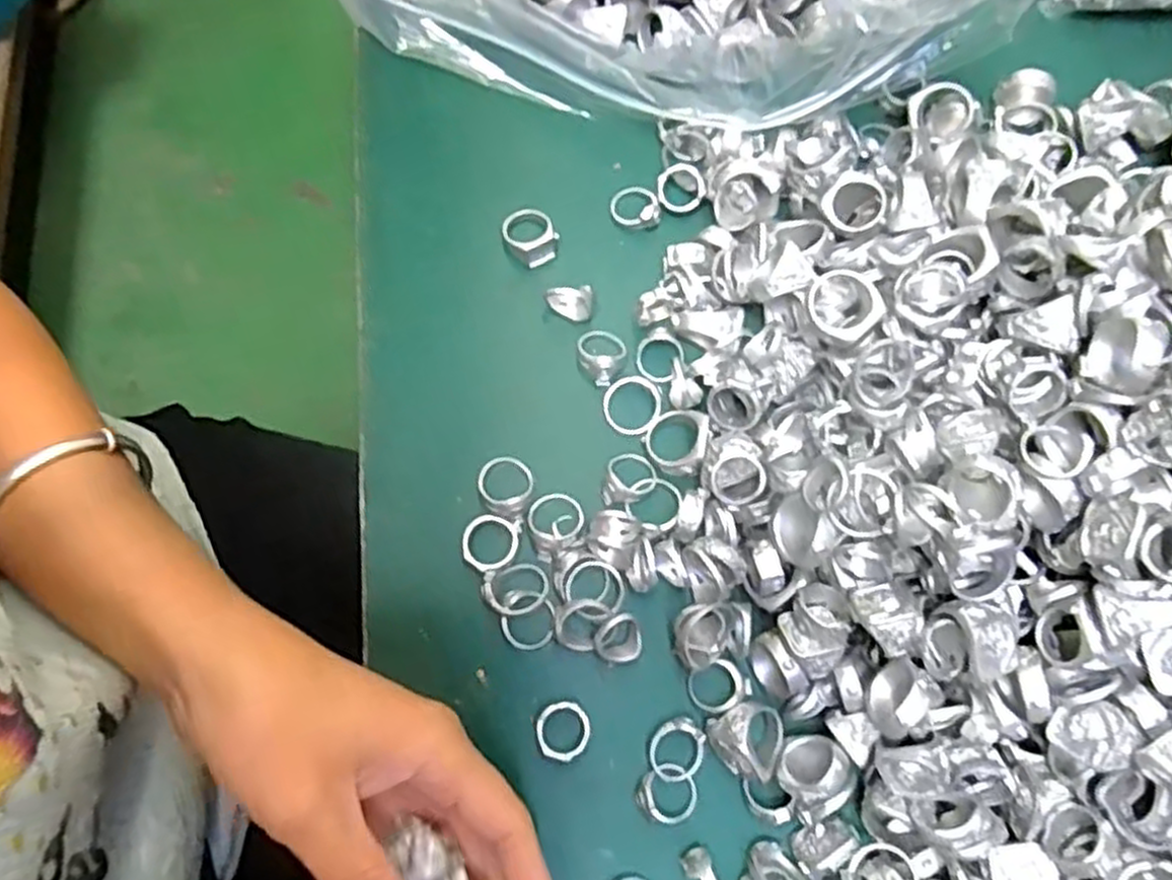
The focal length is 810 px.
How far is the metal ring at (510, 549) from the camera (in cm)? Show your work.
Edges: (489, 514), (489, 572)
Actual span: about 2.3 cm
Span in the image = 572 - 514 = 58 px
Depth = focal length * actual span / span in the image = 810 * 2.3 / 58 = 32.1 cm
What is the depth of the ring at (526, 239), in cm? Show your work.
Edges: (530, 208), (530, 269)
Actual span: about 2.7 cm
Span in the image = 269 - 208 = 61 px
Depth = focal length * actual span / span in the image = 810 * 2.7 / 61 = 35.9 cm
